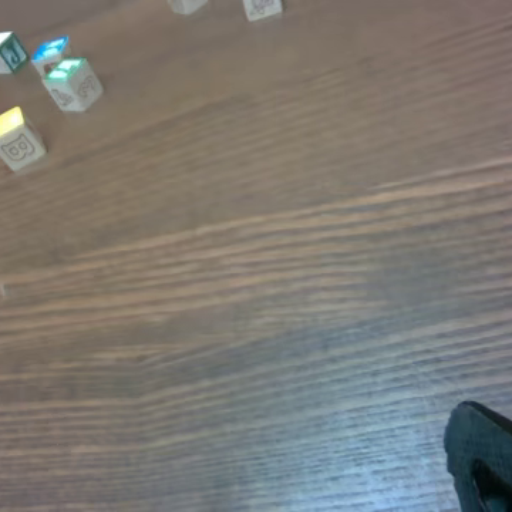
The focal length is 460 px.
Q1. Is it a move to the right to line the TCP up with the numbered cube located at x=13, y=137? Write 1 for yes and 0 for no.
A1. 0

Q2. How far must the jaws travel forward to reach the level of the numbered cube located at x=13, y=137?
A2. 26.5 centimeters

